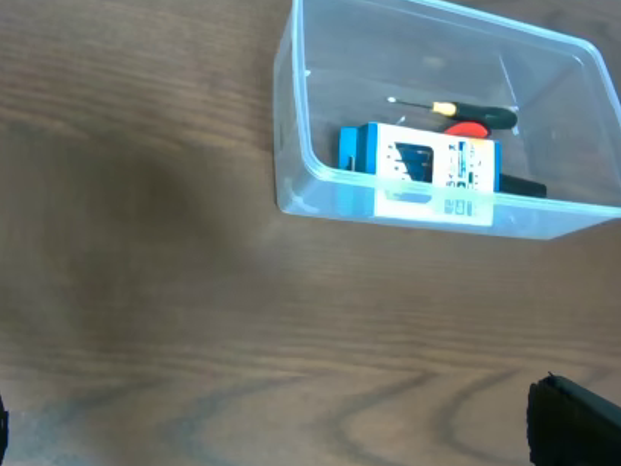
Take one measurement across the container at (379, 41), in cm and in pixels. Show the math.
Physical span ≈ 19.6 cm
Edge pixels: (449, 229), (476, 10)
Apparent span = √((476 - 449)² + (229 - 10)²) = 221 px
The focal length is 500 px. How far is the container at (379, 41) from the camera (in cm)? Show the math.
Distance from the camera = focal length · physical span / apparent span = 500 · 19.6 / 221 = 44.3 cm
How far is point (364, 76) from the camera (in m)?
0.498
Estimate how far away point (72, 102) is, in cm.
39.1
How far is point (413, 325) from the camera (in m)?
0.416
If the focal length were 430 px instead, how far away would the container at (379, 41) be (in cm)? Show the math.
Distance from the camera = focal length · physical span / apparent span = 430 · 19.6 / 221 = 38.1 cm
